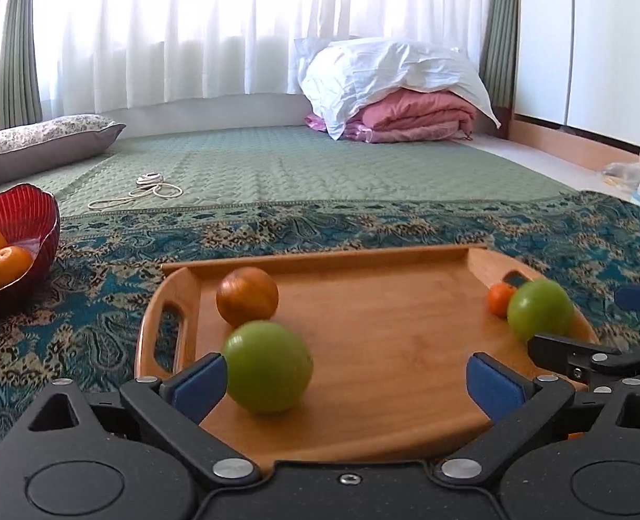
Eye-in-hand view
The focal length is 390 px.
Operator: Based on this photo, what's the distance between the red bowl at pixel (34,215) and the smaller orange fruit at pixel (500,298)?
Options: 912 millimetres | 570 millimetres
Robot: 570 millimetres
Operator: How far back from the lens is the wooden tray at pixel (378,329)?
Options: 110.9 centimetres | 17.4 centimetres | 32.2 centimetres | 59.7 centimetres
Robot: 32.2 centimetres
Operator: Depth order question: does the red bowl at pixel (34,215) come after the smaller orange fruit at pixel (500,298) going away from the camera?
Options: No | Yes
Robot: Yes
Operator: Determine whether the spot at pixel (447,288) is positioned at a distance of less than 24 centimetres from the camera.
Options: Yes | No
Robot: No
